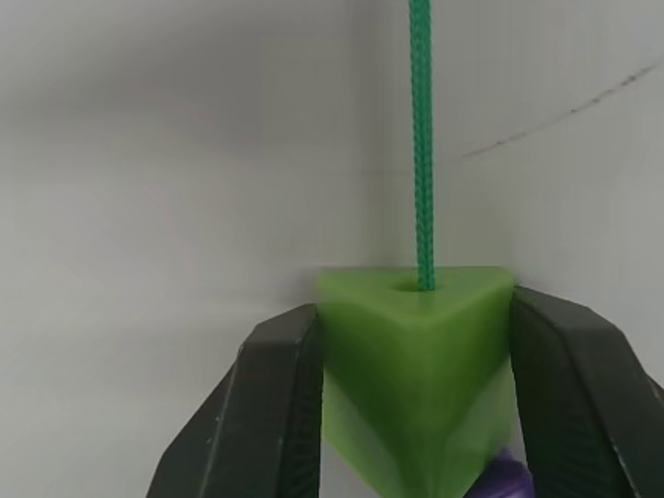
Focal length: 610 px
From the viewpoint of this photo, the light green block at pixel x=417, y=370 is 81 mm away.
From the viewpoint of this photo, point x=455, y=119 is 95 mm away.
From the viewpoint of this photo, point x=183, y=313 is 116 mm away.
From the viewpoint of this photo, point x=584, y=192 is 96 mm away.
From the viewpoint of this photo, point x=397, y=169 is 99 mm away.
